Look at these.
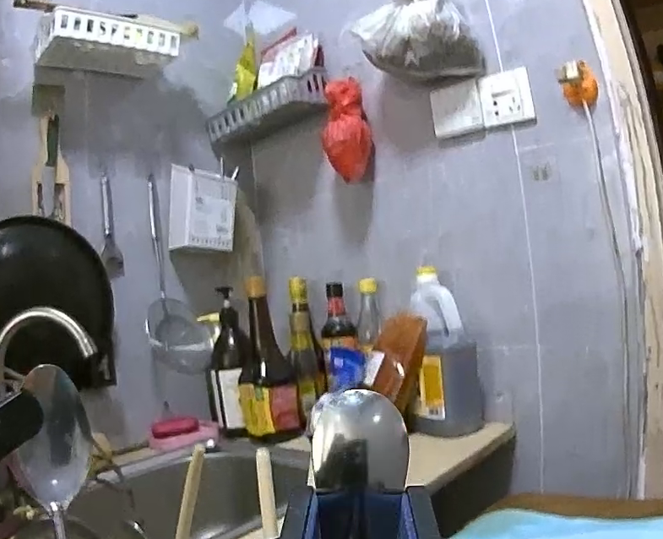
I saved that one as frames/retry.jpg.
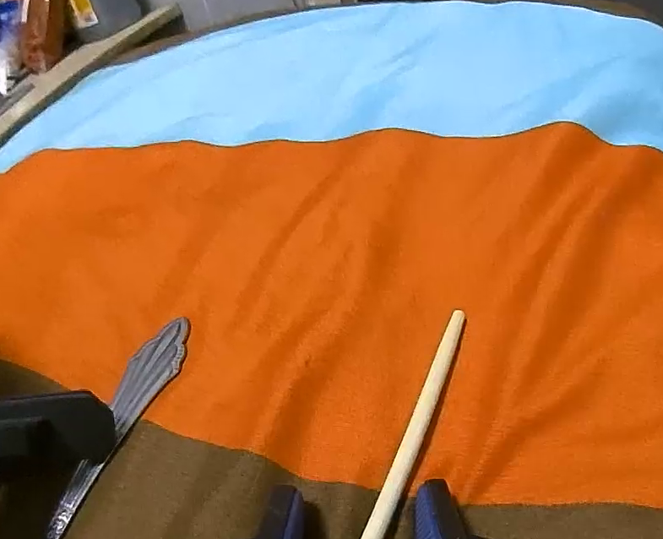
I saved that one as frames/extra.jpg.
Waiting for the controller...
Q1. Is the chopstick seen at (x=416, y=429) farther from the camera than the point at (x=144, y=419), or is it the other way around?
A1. The point at (x=144, y=419).

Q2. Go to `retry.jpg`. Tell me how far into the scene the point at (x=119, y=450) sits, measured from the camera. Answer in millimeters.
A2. Around 808 mm.

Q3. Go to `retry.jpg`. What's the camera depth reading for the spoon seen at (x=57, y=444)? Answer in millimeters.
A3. Around 185 mm.

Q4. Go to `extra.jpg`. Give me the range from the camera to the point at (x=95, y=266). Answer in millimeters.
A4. Around 213 mm.

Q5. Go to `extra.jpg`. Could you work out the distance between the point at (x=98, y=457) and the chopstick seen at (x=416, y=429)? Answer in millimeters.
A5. Around 92 mm.

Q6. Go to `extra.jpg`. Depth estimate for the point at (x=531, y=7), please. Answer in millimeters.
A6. Around 280 mm.

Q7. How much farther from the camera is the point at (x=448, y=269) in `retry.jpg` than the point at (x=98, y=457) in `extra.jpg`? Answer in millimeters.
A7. 685 mm.

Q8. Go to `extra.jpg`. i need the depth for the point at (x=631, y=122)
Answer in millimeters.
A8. Around 200 mm.

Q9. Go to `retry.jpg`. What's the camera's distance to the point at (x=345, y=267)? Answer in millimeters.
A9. Around 960 mm.

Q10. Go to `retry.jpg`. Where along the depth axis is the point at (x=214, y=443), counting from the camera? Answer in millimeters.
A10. Around 824 mm.

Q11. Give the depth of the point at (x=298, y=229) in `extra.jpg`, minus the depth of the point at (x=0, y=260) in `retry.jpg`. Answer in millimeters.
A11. -457 mm.

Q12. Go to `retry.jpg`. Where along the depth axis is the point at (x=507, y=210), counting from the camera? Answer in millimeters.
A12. Around 753 mm.

